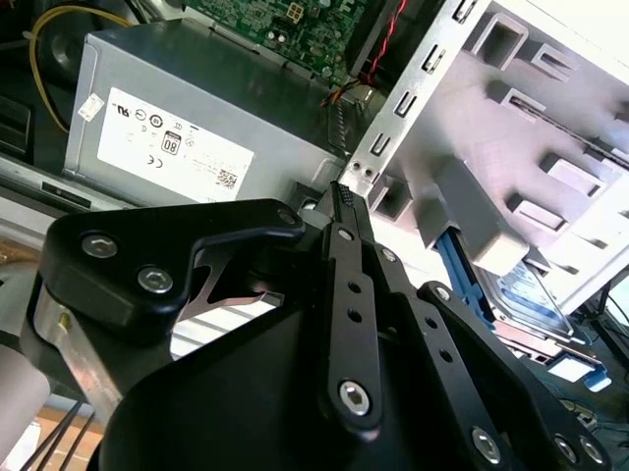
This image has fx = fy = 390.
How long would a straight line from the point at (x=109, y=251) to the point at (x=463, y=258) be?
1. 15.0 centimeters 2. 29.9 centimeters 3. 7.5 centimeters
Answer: 2. 29.9 centimeters
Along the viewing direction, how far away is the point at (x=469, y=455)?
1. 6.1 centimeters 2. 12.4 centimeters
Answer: 1. 6.1 centimeters
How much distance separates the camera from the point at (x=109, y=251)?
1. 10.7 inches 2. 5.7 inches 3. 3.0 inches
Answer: 3. 3.0 inches
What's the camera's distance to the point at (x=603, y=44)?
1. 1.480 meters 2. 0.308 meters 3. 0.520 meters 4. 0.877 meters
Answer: 2. 0.308 meters
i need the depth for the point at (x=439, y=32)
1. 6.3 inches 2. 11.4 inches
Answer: 1. 6.3 inches
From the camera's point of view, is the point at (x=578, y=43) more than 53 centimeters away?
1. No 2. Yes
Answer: 1. No
